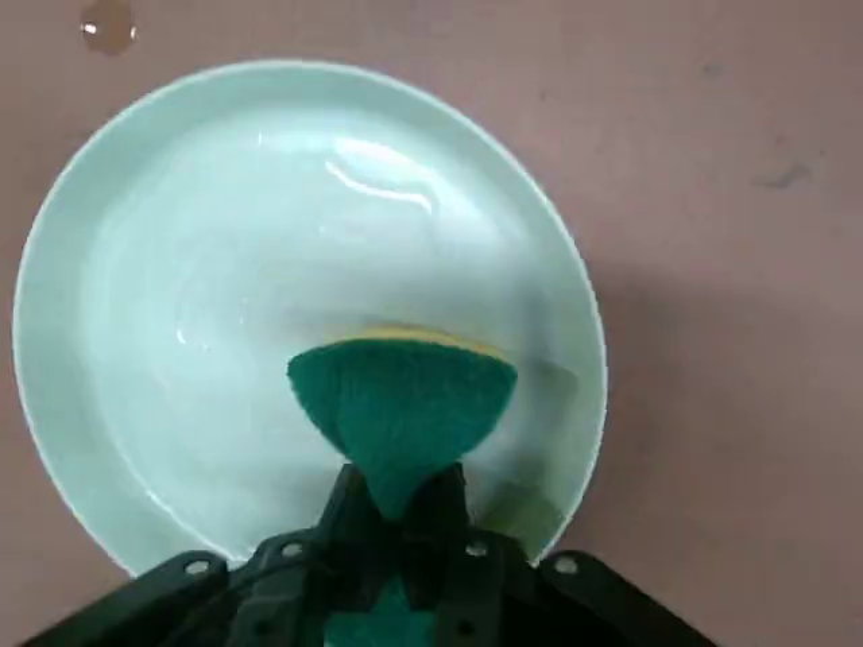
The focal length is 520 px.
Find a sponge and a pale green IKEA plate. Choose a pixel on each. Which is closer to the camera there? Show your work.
Sponge: pixel (402, 402), depth: about 12.8 cm
Pale green IKEA plate: pixel (204, 270), depth: about 17.0 cm
Depths: 12.8 < 17.0
Closer: sponge
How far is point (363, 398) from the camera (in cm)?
12.7
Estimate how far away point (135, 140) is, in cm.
15.2
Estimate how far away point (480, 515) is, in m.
0.173
